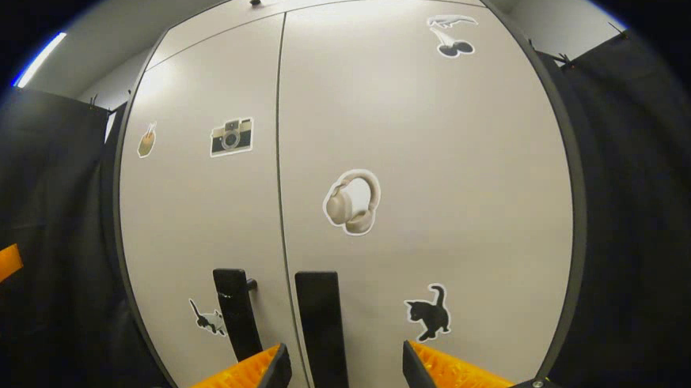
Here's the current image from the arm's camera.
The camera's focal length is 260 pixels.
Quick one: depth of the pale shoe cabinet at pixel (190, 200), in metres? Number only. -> 0.229
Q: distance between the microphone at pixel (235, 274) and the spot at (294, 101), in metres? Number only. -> not in the image
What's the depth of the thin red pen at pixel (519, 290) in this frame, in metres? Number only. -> not in frame
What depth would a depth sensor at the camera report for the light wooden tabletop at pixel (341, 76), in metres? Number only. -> not in this picture
